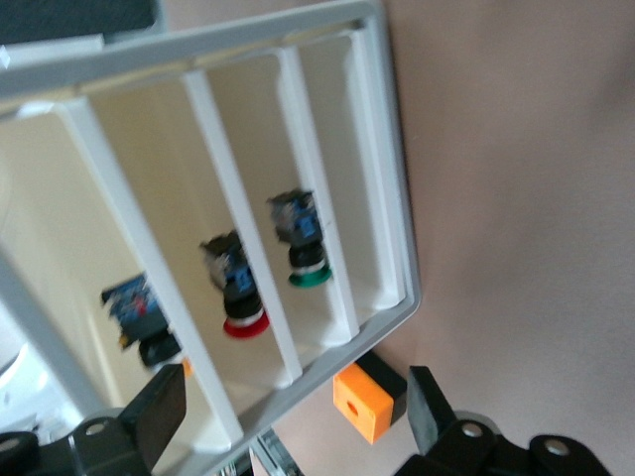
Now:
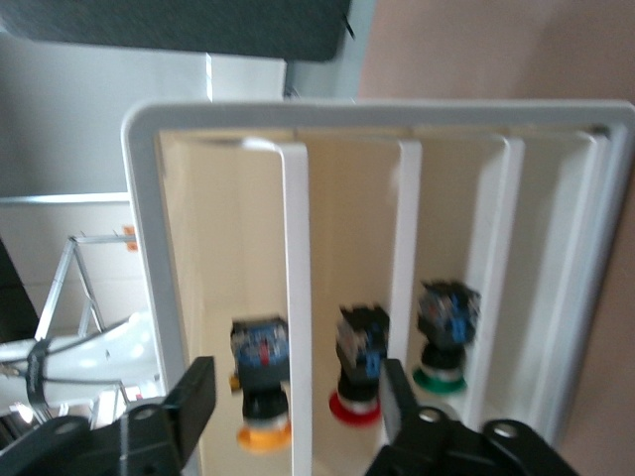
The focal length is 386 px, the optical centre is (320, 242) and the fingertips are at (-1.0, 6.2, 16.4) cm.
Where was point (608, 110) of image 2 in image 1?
[354, 6]
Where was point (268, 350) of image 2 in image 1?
[142, 302]
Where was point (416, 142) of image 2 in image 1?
[199, 71]
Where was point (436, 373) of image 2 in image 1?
[306, 270]
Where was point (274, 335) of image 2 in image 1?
[143, 287]
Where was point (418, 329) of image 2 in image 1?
[280, 241]
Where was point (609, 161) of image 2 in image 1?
[372, 47]
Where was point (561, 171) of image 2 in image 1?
[345, 65]
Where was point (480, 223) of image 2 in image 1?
[292, 131]
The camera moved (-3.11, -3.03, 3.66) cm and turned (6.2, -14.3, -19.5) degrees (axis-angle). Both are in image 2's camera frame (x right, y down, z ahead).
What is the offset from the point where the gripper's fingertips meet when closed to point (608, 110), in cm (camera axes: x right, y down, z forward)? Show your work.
Match in image 1: (354, 6)
Lens distortion: small
With the camera's turn undone = (354, 6) rotated by (-6.2, 14.3, 19.5) degrees = (522, 85)
Disparity in x = 522 - 608 = -86 px
Pixels from centre = 522 - 320 = 202 px
Depth = (focal length * move right - pixels from centre * move ahead) / disparity = (386 * (-3.11) - 202 * 3.66) / (-86) = (-1200.46 - 739.32) / (-86) = -1939.78 / (-86) = 22.6 cm
Right of the camera ≈ 17.1 cm
Down from the camera ≈ -7.8 cm
From the fingertips = (right, down, depth) - fingertips = (17.1, -7.8, 22.6) - (-1.0, 6.2, 16.4) = (18.1, -14.0, 6.2) cm
If I closed now, would that point be between the fingertips? no
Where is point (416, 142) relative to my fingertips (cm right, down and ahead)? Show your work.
Match in image 1: (199, 71)
Lens distortion: small
With the camera's turn undone = (199, 71) rotated by (-6.2, 14.3, 19.5) degrees = (352, 110)
Disparity in x = 352 - 416 = -64 px
Pixels from centre = 352 - 320 = 32 px
Depth = (focal length * move right - pixels from centre * move ahead) / disparity = (386 * (-3.11) - 32 * 3.66) / (-64) = (-1200.46 - 117.12) / (-64) = -1317.58 / (-64) = 20.6 cm
Right of the camera = (x - centre x) * depth / focal length = (416 - 320) * 20.6 / 386 = 5.1 cm
Down from the camera = (y - centre y) * depth / focal length = (142 - 242) * 20.6 / 386 = -5.3 cm
From the fingertips = (right, down, depth) - fingertips = (5.1, -5.3, 20.6) - (-1.0, 6.2, 16.4) = (6.1, -11.5, 4.2) cm
If I closed now, would that point be between the fingertips? no
